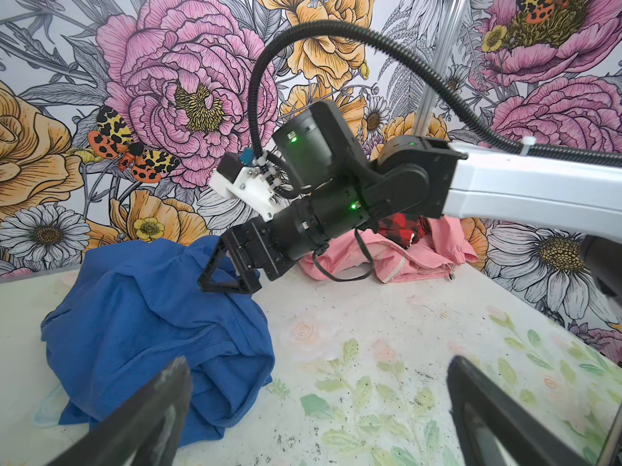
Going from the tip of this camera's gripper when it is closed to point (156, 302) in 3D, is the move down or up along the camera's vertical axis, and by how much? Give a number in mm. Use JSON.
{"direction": "down", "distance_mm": 29}

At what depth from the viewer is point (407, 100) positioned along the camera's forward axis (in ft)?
2.777

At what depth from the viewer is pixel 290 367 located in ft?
1.448

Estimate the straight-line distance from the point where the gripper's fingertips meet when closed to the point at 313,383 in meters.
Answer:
0.373

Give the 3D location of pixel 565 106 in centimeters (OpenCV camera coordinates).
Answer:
(60.4, -28.0, 58.8)

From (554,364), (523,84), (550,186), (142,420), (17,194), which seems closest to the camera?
(142,420)

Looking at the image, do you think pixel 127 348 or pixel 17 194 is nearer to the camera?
pixel 127 348

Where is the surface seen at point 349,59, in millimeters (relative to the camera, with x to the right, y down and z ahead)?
(103, -430, 677)

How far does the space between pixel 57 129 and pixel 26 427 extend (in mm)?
423

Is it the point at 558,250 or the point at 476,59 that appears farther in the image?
the point at 476,59

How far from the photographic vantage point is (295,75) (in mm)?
629

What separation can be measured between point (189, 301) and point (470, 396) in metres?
0.326

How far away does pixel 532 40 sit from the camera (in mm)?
613

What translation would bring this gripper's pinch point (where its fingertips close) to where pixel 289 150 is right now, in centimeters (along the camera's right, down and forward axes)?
(-2.4, -12.5, 16.4)

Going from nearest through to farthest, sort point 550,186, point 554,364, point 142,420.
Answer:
point 142,420 → point 550,186 → point 554,364

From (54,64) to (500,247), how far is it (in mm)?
1083

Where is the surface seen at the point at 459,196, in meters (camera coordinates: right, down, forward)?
(0.143, -0.033, 0.245)

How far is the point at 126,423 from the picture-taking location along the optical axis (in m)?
0.067

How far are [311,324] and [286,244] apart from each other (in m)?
0.272

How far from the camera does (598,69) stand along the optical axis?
0.532 metres

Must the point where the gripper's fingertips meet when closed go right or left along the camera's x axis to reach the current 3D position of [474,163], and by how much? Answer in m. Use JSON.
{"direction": "right", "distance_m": 0.146}

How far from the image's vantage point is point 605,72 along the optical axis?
0.525m

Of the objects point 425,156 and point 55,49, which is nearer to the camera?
point 425,156

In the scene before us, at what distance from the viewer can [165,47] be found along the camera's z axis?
485mm

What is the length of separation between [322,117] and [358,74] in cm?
56.8

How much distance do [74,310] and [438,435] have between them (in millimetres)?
510

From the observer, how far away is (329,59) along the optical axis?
65.1 cm
